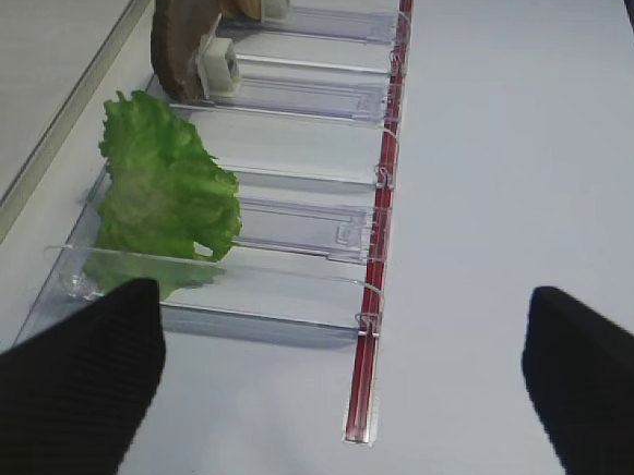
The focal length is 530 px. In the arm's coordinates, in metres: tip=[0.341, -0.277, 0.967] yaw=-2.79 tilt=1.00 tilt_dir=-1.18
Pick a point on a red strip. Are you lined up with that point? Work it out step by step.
Red strip: at (367, 344)
Going straight down, the gripper lands at: (369, 454)
Error right in the picture ~ -0.001 m
Error up in the picture ~ 0.056 m
Picture right, in the arm's axes = (cos(yaw), sin(yaw)) = (cos(-2.79), sin(-2.79)) = (-0.939, -0.344)
Picture up, in the arm's axes = (-sin(yaw), cos(yaw)) = (0.344, -0.939)
Move = error right * picture right + error up * picture up = -0.001 * (-0.939, -0.344) + 0.056 * (0.344, -0.939) = (0.020, -0.052) m
New position = tip + move = (0.341, -0.277) + (0.020, -0.052) = (0.361, -0.329) m
Distance to move = sqrt(0.020**2 + (-0.052)**2) = 0.056 m
Lined up (within 0.02 m)? 0.056 >= 0.02, so no
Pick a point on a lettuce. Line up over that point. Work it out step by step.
Lettuce: at (170, 201)
Going straight down, the gripper lands at: (369, 454)
Error right in the picture ~ -0.101 m
Error up in the picture ~ 0.113 m
Picture right, in the arm's axes = (cos(yaw), sin(yaw)) = (cos(-2.79), sin(-2.79)) = (-0.939, -0.344)
Picture up, in the arm's axes = (-sin(yaw), cos(yaw)) = (0.344, -0.939)
Move = error right * picture right + error up * picture up = -0.101 * (-0.939, -0.344) + 0.113 * (0.344, -0.939) = (0.134, -0.071) m
New position = tip + move = (0.341, -0.277) + (0.134, -0.071) = (0.475, -0.348) m
Distance to move = sqrt(0.134**2 + (-0.071)**2) = 0.152 m
Lined up before moving (within 0.02 m)? 0.152 >= 0.02, so no
